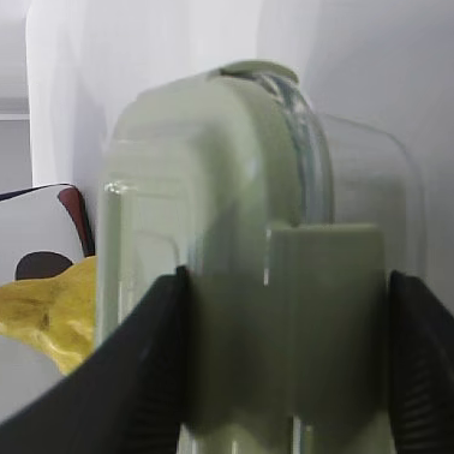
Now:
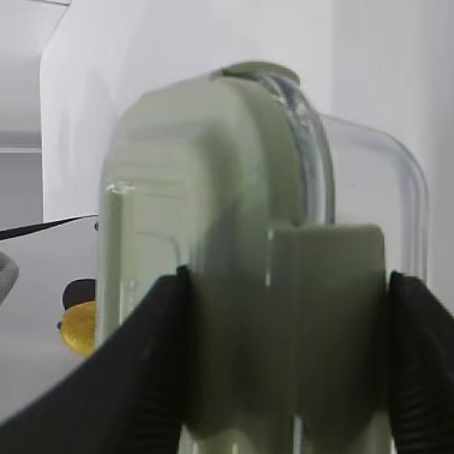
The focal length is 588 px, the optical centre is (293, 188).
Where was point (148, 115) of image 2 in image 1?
moved
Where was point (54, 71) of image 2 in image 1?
[36, 34]
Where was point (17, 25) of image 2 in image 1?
out of view
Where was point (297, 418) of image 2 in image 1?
moved
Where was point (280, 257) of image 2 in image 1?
moved
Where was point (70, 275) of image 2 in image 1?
[24, 249]
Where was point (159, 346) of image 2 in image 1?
on the gripper
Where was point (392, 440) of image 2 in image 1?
on the gripper
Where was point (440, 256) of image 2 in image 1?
hidden
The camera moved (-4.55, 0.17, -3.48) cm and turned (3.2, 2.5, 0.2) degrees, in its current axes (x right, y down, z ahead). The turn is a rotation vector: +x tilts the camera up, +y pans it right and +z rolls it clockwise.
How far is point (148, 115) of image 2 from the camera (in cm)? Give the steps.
In image 1: it moved, so can't triangulate
Estimated depth ≈ 13.5 cm
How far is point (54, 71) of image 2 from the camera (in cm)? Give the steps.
In image 1: (36, 34)
Lens distortion: small
Corrected for the turn = (36, 34) rotated by (-3.2, -2.5, -0.2) degrees = (8, 67)
Shift in x = 8 − 54 = -46 px
Pixels from centre = 8 − 293 = -285 px
Depth = (focal length × move right − pixels from centre × move ahead) / shift = (588 × (-4.55) − (-285) × (-3.48)) / (-46) = (-2675.4 − 991.8) / (-46) = -3667.2 / (-46) = 79.7 cm
